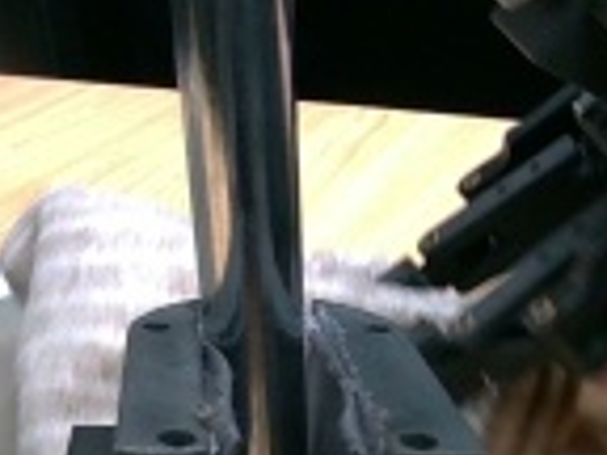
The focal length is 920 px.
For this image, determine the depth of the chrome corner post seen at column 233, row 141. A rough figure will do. 0.09 m, roughly.
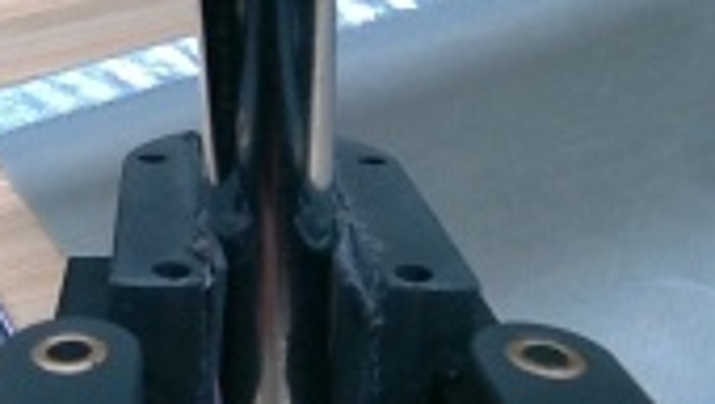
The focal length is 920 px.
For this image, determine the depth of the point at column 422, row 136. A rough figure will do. 0.33 m, roughly.
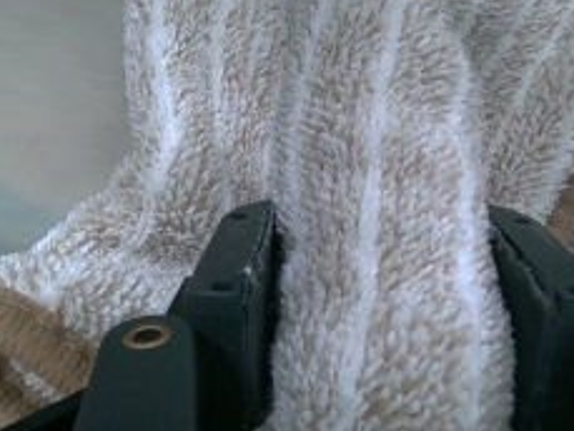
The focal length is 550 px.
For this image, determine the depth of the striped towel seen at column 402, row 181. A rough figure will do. 0.09 m, roughly.
